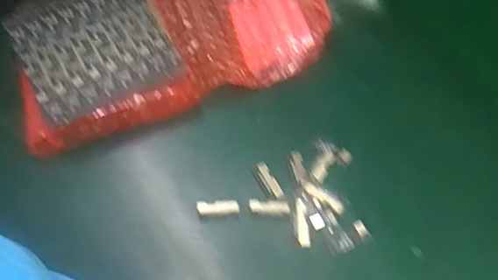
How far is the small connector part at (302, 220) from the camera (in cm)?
29.0
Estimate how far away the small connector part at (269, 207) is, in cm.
29.7
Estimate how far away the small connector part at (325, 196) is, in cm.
29.7
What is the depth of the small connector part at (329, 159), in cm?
30.8
